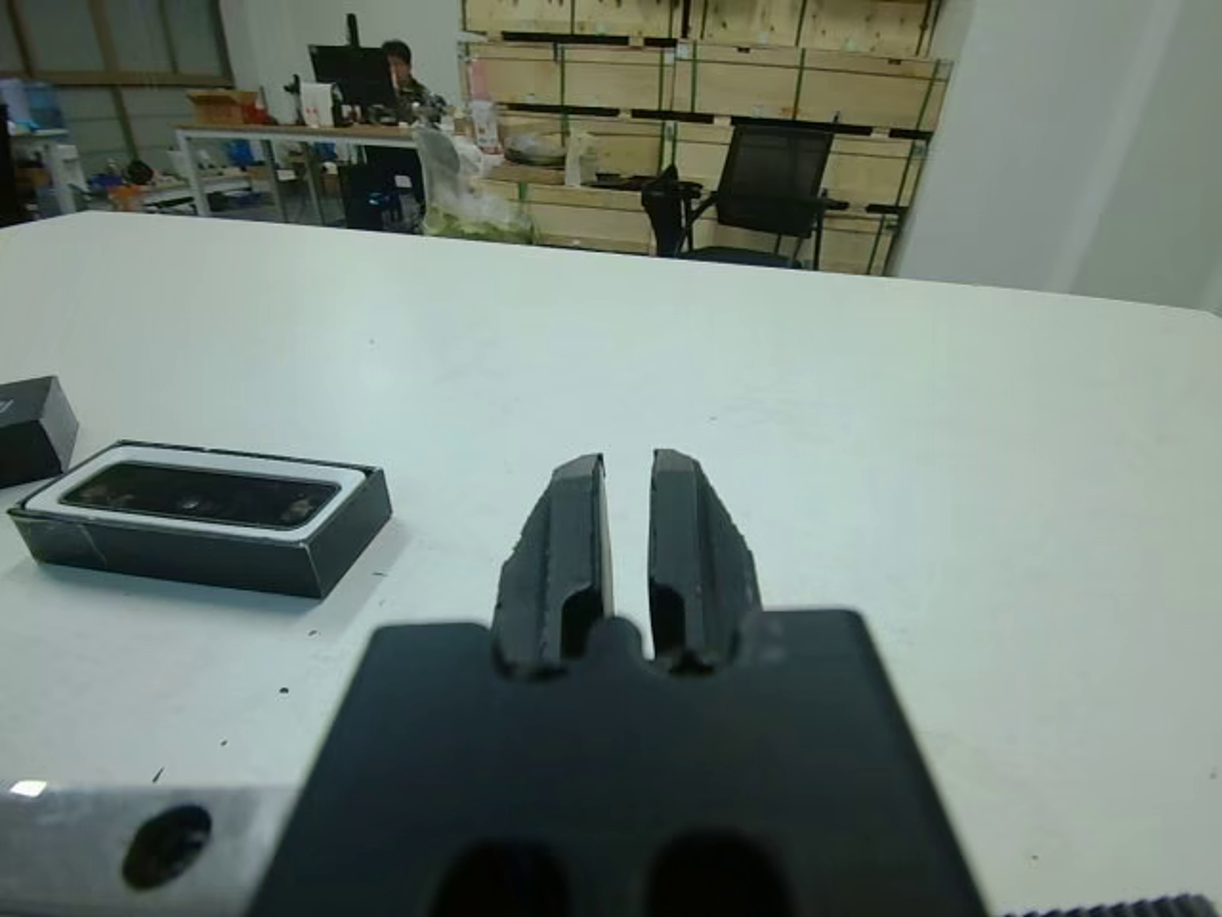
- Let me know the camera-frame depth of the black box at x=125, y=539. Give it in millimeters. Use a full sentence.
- The distance from the camera to the black box at x=125, y=539 is 176 mm.
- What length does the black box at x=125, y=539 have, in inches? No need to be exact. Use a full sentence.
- Taking its longest dimension, the black box at x=125, y=539 measures about 4 in.
